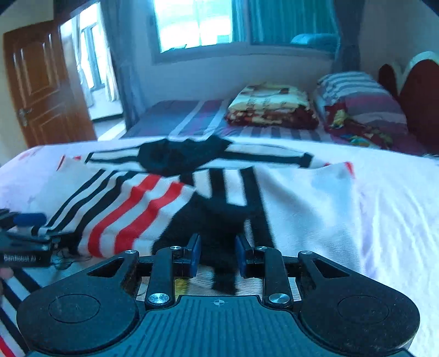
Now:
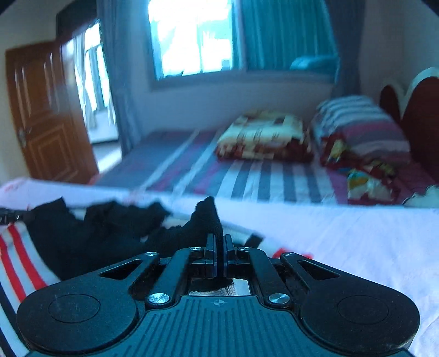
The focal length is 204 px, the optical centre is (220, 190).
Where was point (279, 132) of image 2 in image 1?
[286, 100]
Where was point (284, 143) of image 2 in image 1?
[291, 109]
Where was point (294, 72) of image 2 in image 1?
[295, 47]
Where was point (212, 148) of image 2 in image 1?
[221, 115]
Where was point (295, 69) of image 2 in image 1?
[296, 44]
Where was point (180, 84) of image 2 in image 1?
[184, 57]
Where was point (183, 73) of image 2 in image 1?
[186, 46]
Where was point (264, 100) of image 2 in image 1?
[268, 72]
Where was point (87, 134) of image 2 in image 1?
[88, 111]
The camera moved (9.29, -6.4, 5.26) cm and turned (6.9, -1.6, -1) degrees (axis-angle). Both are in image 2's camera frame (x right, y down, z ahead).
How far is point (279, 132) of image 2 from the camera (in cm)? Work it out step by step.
Same point in image 1: (286, 100)
Lens distortion: too large to triangulate
Estimated depth ≈ 94.6 cm
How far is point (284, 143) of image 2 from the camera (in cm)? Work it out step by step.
Same point in image 1: (291, 109)
Lens distortion: too large to triangulate
Estimated depth ≈ 91.5 cm
